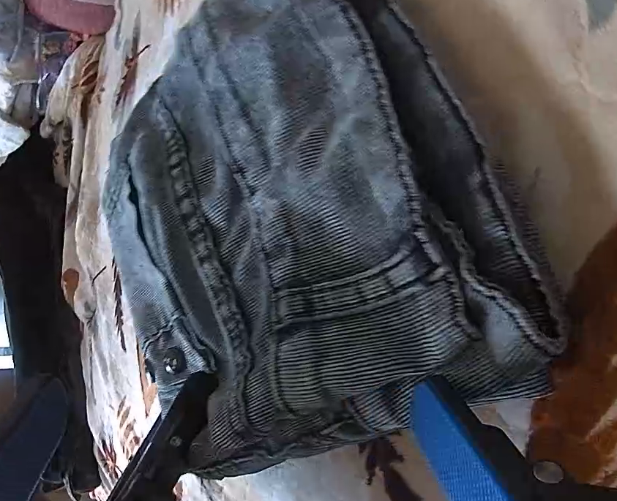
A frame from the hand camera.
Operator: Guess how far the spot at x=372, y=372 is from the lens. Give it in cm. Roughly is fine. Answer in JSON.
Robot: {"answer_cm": 13}
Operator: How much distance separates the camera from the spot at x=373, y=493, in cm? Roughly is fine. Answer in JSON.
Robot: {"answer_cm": 17}
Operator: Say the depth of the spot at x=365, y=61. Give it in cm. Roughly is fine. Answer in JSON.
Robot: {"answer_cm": 13}
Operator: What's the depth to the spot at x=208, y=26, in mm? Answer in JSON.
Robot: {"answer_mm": 165}
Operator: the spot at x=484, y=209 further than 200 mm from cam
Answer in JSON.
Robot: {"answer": false}
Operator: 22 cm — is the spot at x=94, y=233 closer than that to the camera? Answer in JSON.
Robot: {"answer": false}
